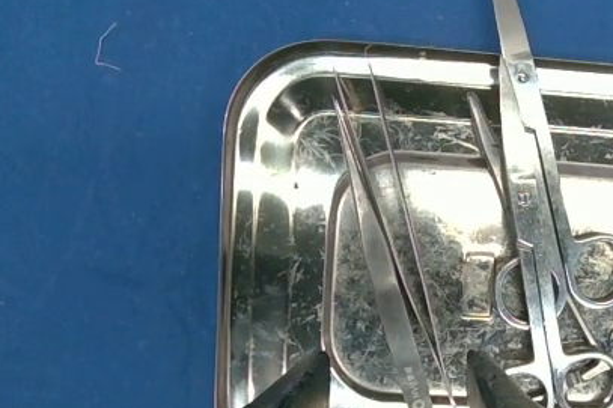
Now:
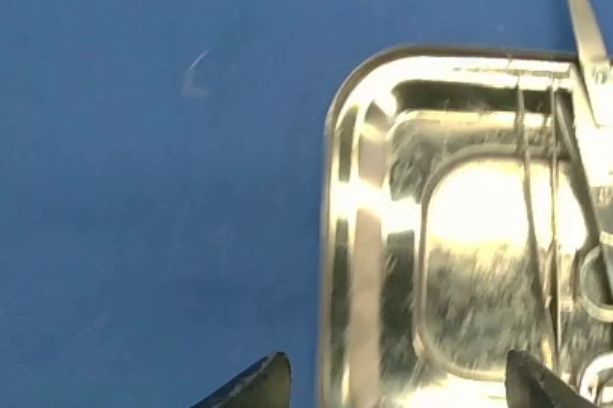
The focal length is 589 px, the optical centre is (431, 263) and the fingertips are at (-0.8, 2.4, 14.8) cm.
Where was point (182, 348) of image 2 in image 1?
[72, 350]
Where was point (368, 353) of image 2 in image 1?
[272, 366]
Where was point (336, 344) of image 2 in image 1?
[237, 356]
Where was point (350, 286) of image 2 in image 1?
[252, 296]
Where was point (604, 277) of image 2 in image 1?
[520, 286]
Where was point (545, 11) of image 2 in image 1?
[473, 2]
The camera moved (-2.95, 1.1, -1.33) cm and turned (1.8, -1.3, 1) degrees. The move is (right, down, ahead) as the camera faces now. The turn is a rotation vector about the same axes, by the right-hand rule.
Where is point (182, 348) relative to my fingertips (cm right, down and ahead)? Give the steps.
Match in image 1: (72, 350)
Lens distortion: small
With the camera's turn undone = (72, 350) rotated by (-1.8, 1.3, -1) degrees = (90, 374)
Parallax in x = 90 - 182 = -92 px
Pixels from centre = 90 - 431 = -341 px
Depth = (focal length * move right - pixels from centre * move ahead) / parallax = (589 * (-2.95) - (-341) * (-1.33)) / (-92) = (-1737.55 - 453.53) / (-92) = -2191.08 / (-92) = 23.8 cm
Right of the camera = (x - centre x) * depth / focal length = (182 - 431) * 23.8 / 589 = -10.1 cm
Down from the camera = (y - centre y) * depth / focal length = (348 - 263) * 23.8 / 589 = 3.4 cm
From the fingertips = (right, down, depth) - fingertips = (-10.1, 3.4, 23.8) - (-0.8, 2.4, 14.8) = (-9.3, 1.0, 9.0) cm
Between the fingers? no
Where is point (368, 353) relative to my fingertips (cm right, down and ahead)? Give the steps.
Match in image 1: (272, 366)
Lens distortion: small
With the camera's turn undone = (272, 366) rotated by (-1.8, 1.3, -1) degrees = (287, 387)
Parallax in x = 287 - 368 = -81 px
Pixels from centre = 287 - 431 = -144 px
Depth = (focal length * move right - pixels from centre * move ahead) / parallax = (589 * (-2.95) - (-144) * (-1.33)) / (-81) = (-1737.55 - 191.52) / (-81) = -1929.07 / (-81) = 23.8 cm
Right of the camera = (x - centre x) * depth / focal length = (368 - 431) * 23.8 / 589 = -2.5 cm
Down from the camera = (y - centre y) * depth / focal length = (353 - 263) * 23.8 / 589 = 3.6 cm
From the fingertips = (right, down, depth) - fingertips = (-2.5, 3.6, 23.8) - (-0.8, 2.4, 14.8) = (-1.7, 1.2, 9.0) cm
Between the fingers? no
